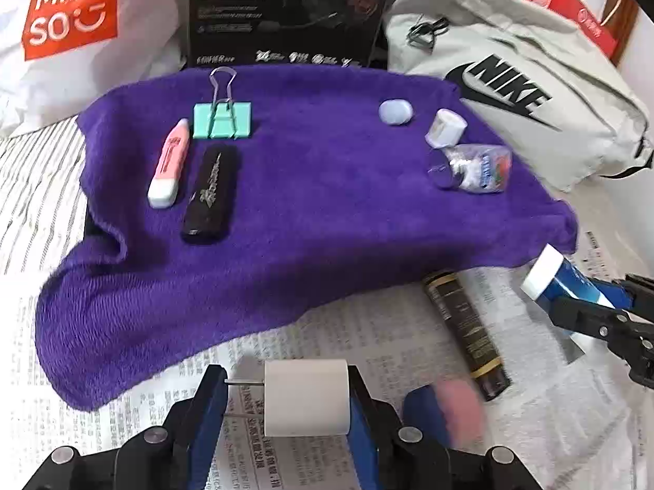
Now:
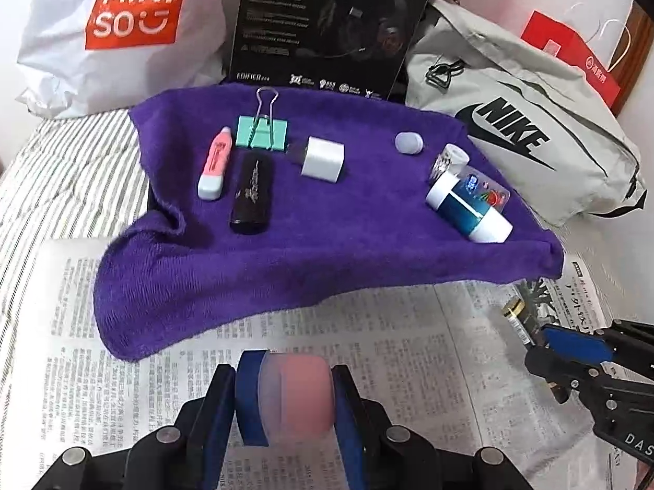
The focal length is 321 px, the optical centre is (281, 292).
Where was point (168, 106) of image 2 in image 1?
[115, 107]
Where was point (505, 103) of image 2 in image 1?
[498, 60]
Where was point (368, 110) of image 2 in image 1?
[345, 80]
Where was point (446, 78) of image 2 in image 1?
[431, 37]
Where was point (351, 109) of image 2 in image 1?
[326, 81]
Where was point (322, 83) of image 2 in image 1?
[293, 56]
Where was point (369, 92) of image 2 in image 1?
[347, 60]
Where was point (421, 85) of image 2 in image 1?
[403, 48]
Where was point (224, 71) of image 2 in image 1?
[183, 57]
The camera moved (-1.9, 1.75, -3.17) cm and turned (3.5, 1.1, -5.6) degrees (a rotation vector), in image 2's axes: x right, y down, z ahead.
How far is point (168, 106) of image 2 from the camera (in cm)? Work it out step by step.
Same point in image 1: (115, 107)
Lens distortion: too large to triangulate
Depth: about 22.5 cm
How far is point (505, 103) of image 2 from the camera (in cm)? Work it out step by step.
Same point in image 1: (498, 60)
Lens distortion: too large to triangulate
Depth: about 26.8 cm
